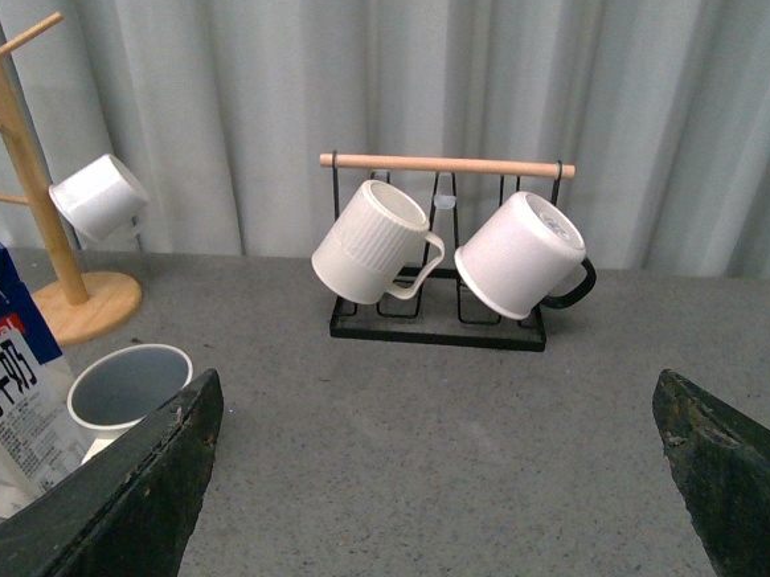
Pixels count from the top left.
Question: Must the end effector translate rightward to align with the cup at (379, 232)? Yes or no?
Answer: No.

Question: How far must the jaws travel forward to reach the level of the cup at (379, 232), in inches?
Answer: 13.7 in.

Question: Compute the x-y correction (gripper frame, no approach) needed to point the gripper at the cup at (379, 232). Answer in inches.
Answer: 0.6 in to the left, then 5.5 in down.

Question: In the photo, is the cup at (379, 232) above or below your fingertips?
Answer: Above.

